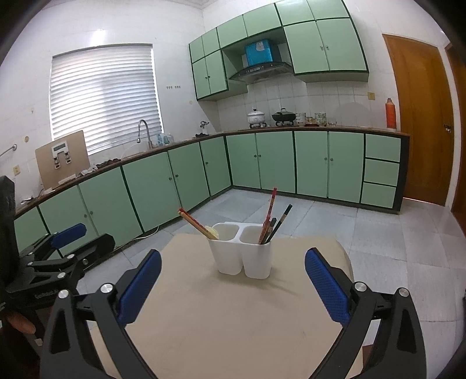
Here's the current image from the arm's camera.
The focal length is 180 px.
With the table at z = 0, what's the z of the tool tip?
Around 27.0 centimetres
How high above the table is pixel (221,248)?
Around 9.7 centimetres
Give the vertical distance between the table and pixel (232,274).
Around 0.0 centimetres
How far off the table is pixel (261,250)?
Around 10.2 centimetres
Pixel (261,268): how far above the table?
Around 4.0 centimetres
